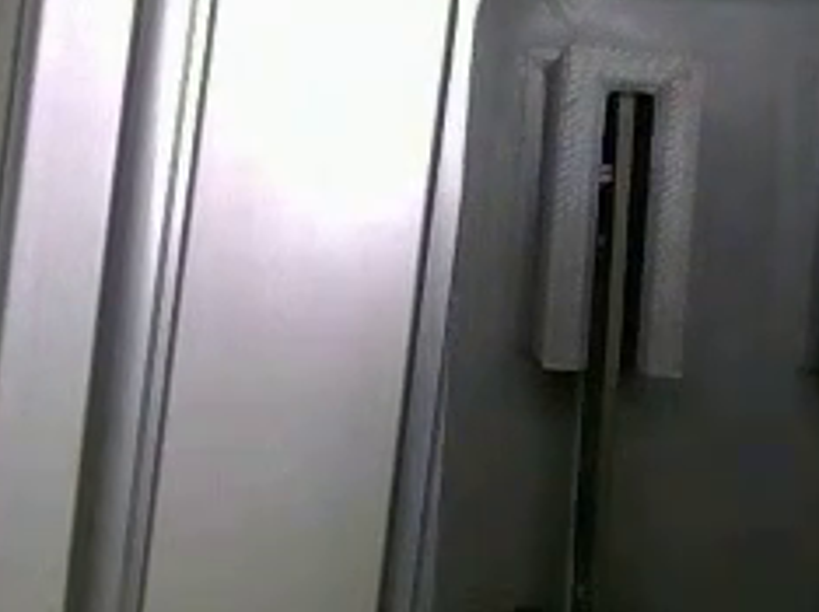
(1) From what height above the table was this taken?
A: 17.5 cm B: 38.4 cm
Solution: A
